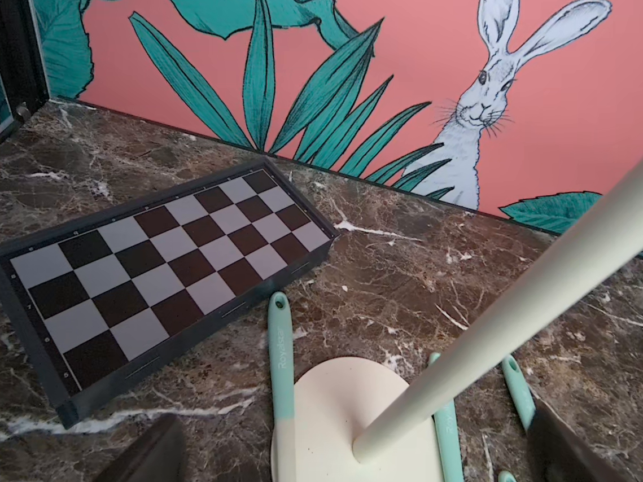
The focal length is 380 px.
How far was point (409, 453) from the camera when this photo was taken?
303 mm

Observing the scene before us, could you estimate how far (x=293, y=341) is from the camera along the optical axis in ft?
1.127

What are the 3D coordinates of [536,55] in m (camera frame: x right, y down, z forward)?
(0.259, -0.210, 0.426)

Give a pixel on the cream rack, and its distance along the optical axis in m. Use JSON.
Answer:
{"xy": [348, 474], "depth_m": 0.283}

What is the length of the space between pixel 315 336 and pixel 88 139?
1.035 ft

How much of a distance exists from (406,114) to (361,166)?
0.096m

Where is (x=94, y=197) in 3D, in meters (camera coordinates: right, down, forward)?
(-0.215, -0.040, 0.382)

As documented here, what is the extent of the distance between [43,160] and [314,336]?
30.9 centimetres

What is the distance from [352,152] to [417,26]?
171mm

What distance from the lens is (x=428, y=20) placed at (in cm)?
40.5

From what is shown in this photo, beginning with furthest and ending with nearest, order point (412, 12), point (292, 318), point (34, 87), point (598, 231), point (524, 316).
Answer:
point (34, 87)
point (412, 12)
point (292, 318)
point (524, 316)
point (598, 231)

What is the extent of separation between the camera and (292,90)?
18.33 inches

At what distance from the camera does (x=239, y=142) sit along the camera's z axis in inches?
20.44

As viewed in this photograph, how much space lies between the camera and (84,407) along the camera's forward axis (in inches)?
10.27

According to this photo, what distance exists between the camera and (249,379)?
31.3 centimetres

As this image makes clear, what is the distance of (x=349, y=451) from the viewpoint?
29.3cm

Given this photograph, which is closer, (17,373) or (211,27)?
(17,373)

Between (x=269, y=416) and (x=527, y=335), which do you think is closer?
(x=527, y=335)
